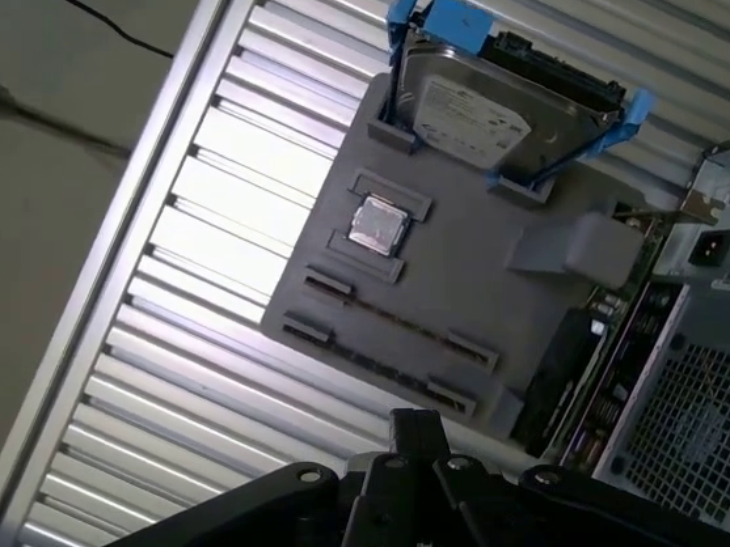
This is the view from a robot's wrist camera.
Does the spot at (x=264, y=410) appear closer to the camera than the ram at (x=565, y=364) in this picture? no
